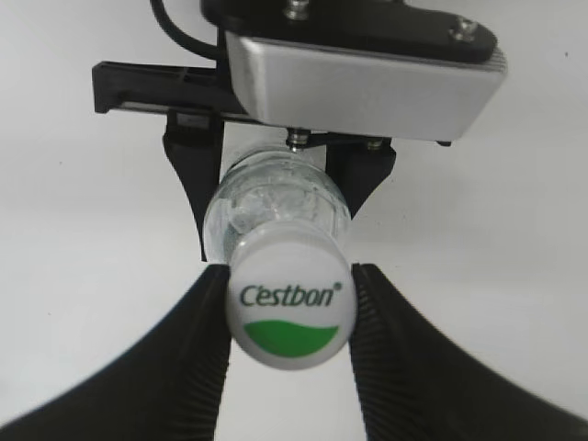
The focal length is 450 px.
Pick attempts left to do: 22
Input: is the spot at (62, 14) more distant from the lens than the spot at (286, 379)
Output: no
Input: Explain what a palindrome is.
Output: A palindrome is a word or phrase that reads the same forwards and backwards, such as "level".
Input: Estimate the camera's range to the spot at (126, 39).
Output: 25.5 cm
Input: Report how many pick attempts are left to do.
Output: 22 pick attempts
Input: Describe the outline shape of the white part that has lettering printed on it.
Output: It has a round, circular outline.
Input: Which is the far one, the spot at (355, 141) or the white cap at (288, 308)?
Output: the spot at (355, 141)
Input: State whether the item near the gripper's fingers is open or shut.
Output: Shut, with its cap on
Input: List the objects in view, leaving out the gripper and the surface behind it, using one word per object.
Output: Bottle
